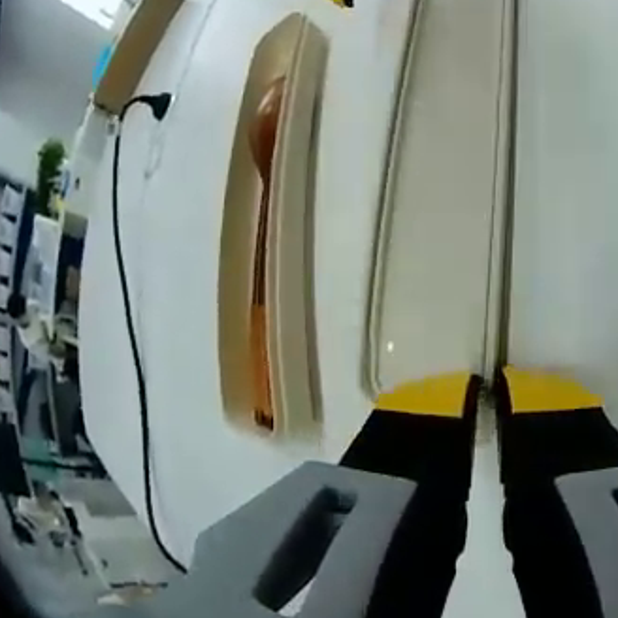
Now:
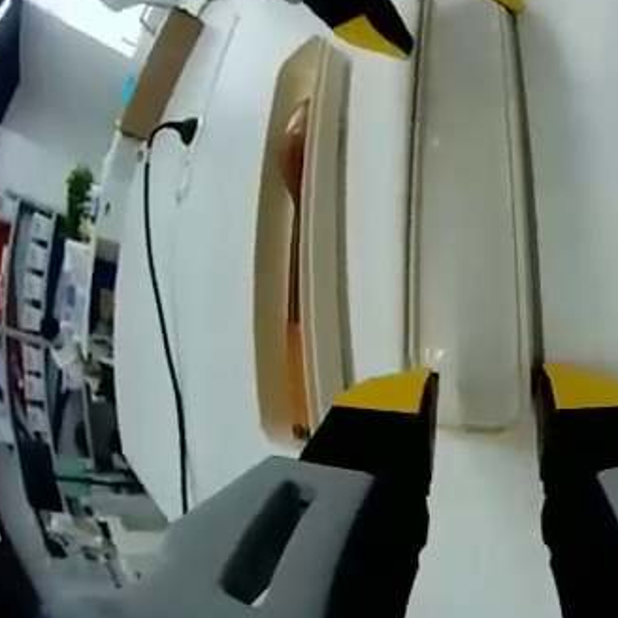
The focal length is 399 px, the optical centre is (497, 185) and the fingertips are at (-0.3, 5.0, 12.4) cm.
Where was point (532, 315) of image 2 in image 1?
[500, 311]
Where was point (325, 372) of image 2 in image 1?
[289, 359]
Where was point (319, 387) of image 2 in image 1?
[282, 373]
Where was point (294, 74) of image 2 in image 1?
[271, 52]
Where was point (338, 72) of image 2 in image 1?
[315, 52]
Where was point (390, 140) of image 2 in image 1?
[366, 124]
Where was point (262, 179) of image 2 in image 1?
[232, 159]
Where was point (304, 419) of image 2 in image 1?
[267, 405]
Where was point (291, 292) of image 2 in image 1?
[256, 276]
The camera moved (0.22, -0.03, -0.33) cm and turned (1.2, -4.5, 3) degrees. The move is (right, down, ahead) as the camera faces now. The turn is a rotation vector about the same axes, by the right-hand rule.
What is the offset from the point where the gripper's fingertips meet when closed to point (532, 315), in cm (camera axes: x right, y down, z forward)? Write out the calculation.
Match in image 1: (500, 311)
Lens distortion: small
Without the rotation = (500, 311) rotated by (-1.2, 4.5, -3) degrees = (538, 320)
Shift in x = 538 − 532 = 6 px, too small to triangulate
Depth ≈ 12.9 cm
Right of the camera ≈ 1.2 cm
Down from the camera ≈ 4.4 cm
From the fingertips = (right, down, depth) − fingertips = (1.2, 4.4, 12.9) − (-0.3, 5.0, 12.4) = (1.5, -0.6, 0.5) cm
Would the fingertips close on that exact spot? yes
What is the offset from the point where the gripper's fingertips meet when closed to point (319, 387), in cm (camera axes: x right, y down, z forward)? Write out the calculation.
Match in image 1: (282, 373)
Lens distortion: too large to triangulate
Depth ≈ 14.3 cm
Right of the camera ≈ -7.6 cm
Down from the camera ≈ 8.6 cm
From the fingertips = (right, down, depth) − fingertips = (-7.6, 8.6, 14.3) − (-0.3, 5.0, 12.4) = (-7.3, 3.6, 1.9) cm
Would the fingertips close on that exact spot? no
